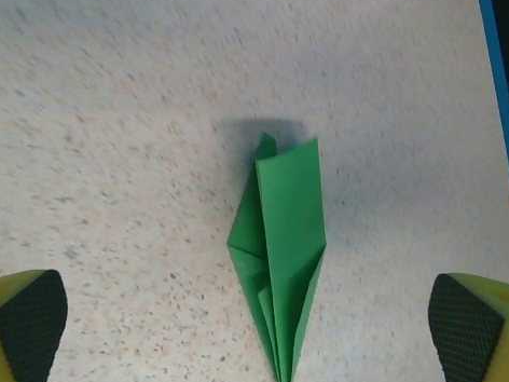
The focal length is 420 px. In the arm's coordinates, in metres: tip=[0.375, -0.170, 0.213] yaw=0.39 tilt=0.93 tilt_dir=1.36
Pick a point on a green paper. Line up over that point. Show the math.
Green paper: at (277, 242)
Where the gripper would land: (45, 260)
Gap right in the picture: about 0.154 m
Gap up in the picture: about 0.014 m
Picture right, in the arm's axes = (cos(yaw), sin(yaw)) = (cos(0.39), sin(0.39)) = (0.925, 0.380)
Picture up, in the arm's axes = (-sin(yaw), cos(yaw)) = (-0.380, 0.925)
Move = gap right * picture right + gap up * picture up = 0.154 * (0.925, 0.380) + 0.014 * (-0.380, 0.925) = (0.137, 0.071) m
New position = tip + move = (0.375, -0.170) + (0.137, 0.071) = (0.512, -0.099) m
Length of the move = sqrt(0.137^2 + 0.071^2) = 0.154 m
Lined up to begin with (within 0.02 m)? 0.154 >= 0.02, so no
